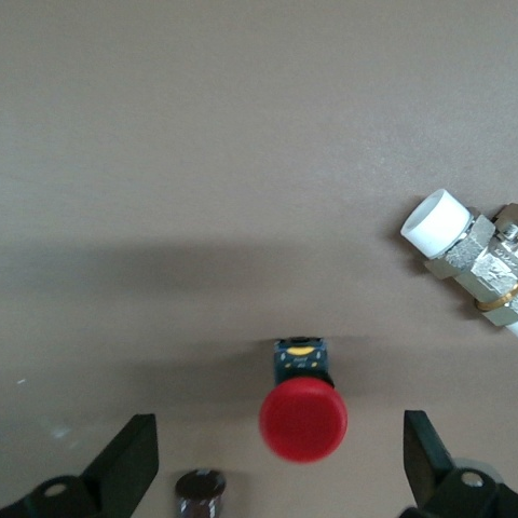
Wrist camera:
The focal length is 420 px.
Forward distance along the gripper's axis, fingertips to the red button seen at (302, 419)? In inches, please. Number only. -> 0.6
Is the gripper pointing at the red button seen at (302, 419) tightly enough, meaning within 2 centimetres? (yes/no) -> Yes
